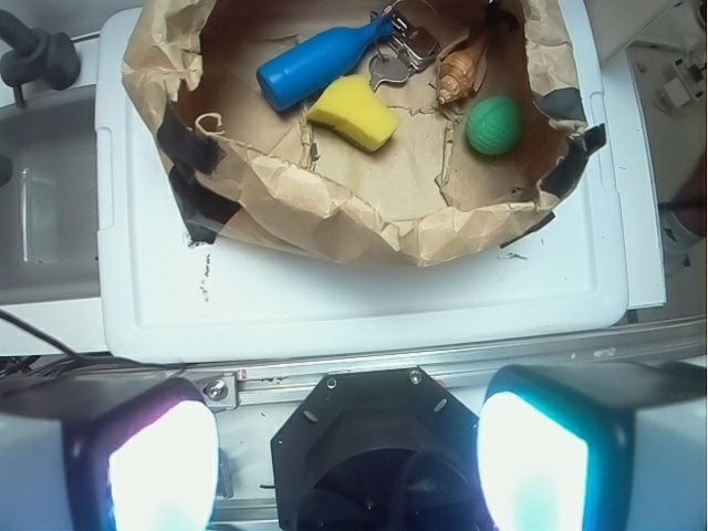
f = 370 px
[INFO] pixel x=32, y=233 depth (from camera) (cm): 30
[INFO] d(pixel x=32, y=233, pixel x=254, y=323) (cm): 21
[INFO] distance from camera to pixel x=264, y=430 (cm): 28
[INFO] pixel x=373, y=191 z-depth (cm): 28
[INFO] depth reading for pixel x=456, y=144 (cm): 28
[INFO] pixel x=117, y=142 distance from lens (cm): 28
